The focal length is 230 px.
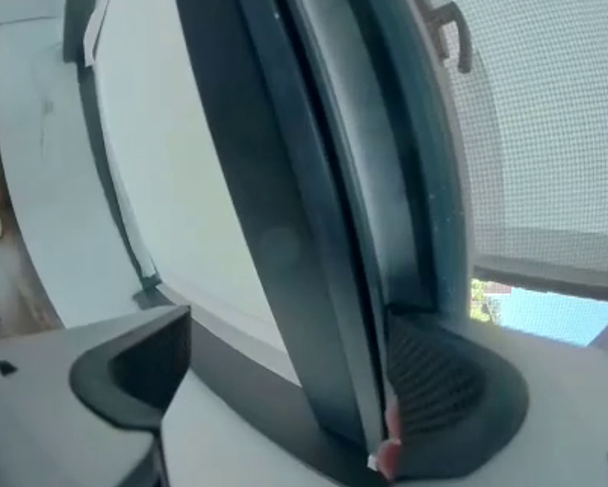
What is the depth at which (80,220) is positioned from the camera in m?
0.544

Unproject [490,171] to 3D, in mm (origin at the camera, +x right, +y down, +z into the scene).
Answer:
(278, -93, 279)

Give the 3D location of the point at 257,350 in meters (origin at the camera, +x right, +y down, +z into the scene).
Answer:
(-0.077, 0.189, 0.389)

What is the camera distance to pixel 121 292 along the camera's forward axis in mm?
662

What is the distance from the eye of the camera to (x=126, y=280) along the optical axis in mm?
674

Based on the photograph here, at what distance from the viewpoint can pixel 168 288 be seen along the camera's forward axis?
0.683 meters

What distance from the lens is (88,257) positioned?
0.574 meters

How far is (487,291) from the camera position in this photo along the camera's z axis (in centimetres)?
32.2

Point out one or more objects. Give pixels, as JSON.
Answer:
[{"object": "bar", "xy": [282, 167]}, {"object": "handle", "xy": [463, 40]}]

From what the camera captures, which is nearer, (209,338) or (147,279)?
(209,338)

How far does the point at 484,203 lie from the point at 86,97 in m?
1.112

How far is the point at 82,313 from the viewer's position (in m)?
0.556

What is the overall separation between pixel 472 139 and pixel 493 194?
0.289ft

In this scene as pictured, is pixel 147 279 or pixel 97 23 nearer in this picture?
pixel 97 23

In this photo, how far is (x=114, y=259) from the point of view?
64.1cm

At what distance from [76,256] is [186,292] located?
0.414m

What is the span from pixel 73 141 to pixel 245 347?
2.676ft
